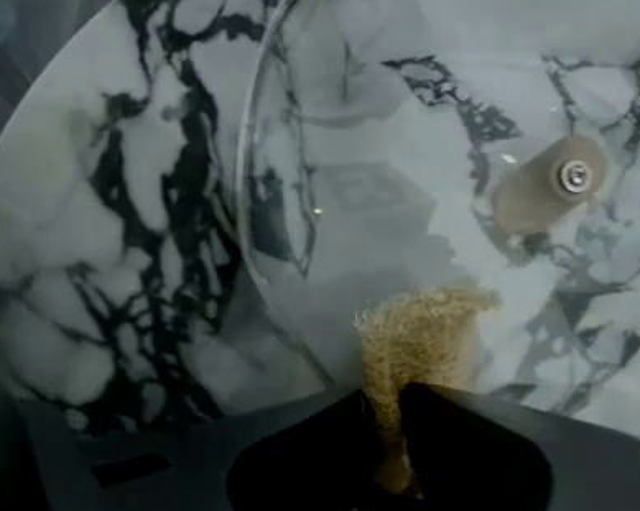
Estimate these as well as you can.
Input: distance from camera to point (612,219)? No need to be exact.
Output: Roughly 3 inches.
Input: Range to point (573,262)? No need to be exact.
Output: About 4 inches from the camera.
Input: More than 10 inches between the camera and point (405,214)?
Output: no
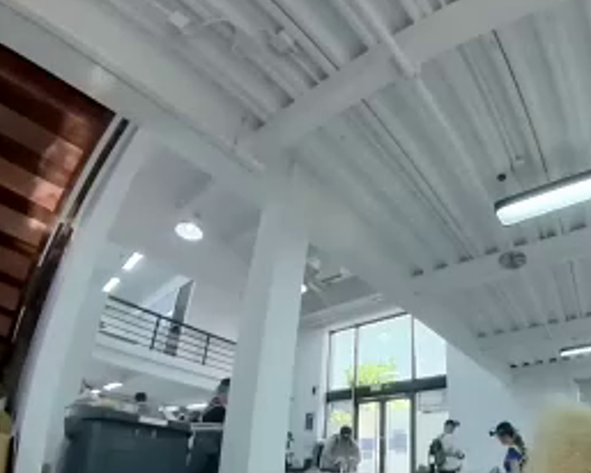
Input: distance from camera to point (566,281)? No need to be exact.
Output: Roughly 121 inches.
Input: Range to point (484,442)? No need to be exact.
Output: About 139 inches from the camera.
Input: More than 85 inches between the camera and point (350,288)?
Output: yes
